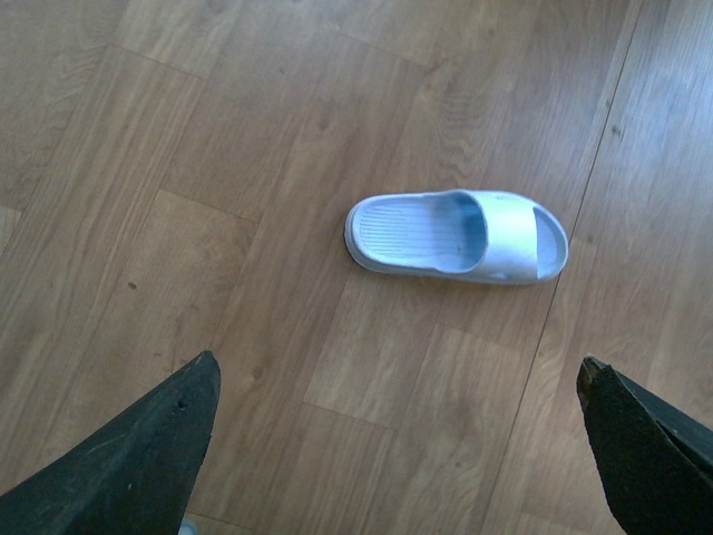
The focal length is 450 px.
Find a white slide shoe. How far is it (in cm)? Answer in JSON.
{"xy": [461, 234], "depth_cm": 47.8}
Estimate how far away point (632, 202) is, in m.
0.532
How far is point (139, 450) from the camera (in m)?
0.069
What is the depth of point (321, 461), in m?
0.456
